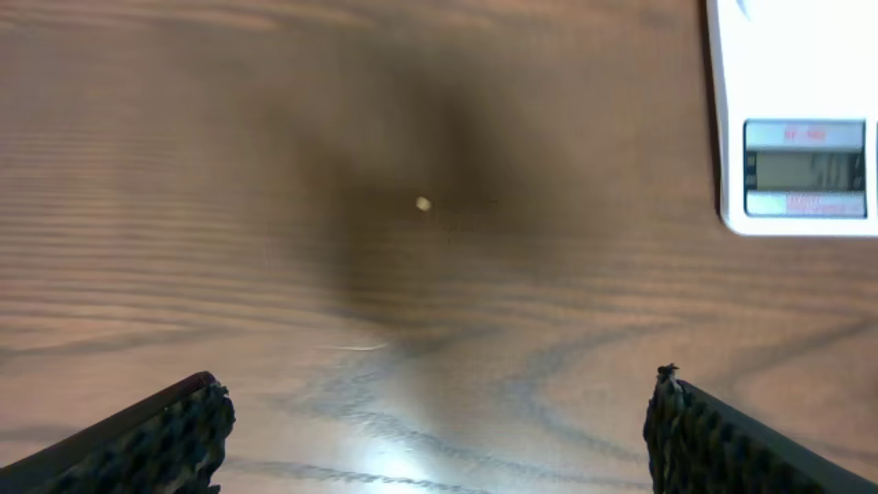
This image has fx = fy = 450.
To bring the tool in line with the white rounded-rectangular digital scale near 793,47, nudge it right.
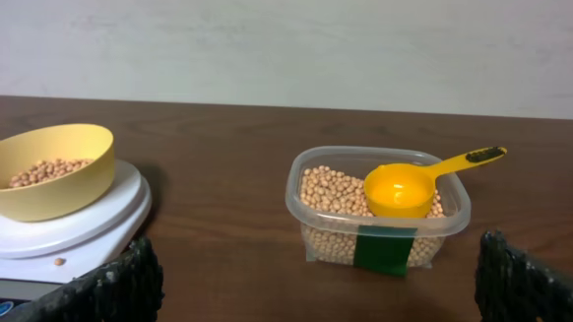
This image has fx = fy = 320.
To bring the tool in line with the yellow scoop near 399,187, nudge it right.
